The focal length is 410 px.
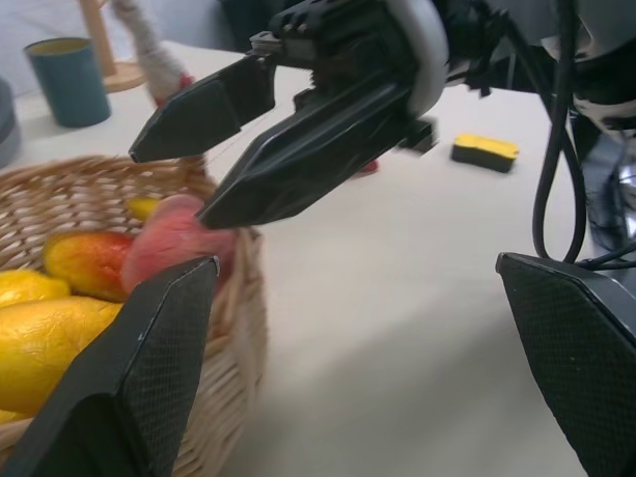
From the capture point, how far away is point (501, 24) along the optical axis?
0.503 ft

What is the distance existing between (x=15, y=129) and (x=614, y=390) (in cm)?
60.2

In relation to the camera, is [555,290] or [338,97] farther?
[338,97]

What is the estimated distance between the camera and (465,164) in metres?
0.501

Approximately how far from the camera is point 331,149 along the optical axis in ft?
0.378

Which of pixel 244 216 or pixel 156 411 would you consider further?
pixel 244 216

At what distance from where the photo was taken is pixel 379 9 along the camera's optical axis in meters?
0.133

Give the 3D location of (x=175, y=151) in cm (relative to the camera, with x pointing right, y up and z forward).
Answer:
(-6.2, 3.8, 17.5)

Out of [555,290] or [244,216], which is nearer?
[555,290]

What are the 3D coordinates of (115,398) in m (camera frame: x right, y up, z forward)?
(-0.027, -0.022, 0.054)

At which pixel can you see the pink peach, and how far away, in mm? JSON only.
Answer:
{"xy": [173, 254], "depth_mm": 183}

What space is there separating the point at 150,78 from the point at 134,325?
0.472 ft

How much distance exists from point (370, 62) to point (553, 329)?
97 mm

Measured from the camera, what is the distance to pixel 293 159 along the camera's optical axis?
10.8cm

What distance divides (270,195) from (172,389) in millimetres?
58

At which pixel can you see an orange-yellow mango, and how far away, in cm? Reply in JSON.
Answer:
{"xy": [43, 346], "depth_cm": 16.7}

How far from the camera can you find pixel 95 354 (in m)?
0.060

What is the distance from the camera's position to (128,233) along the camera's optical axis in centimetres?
28.3

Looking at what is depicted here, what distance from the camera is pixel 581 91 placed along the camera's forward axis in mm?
217
